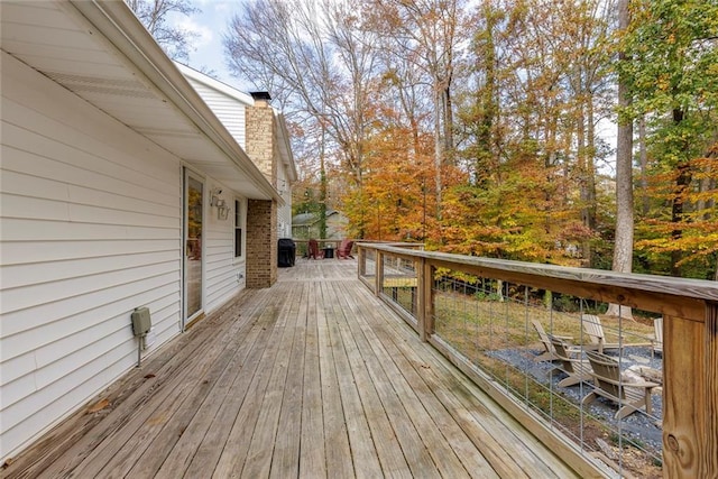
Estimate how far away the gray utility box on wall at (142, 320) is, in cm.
281.1
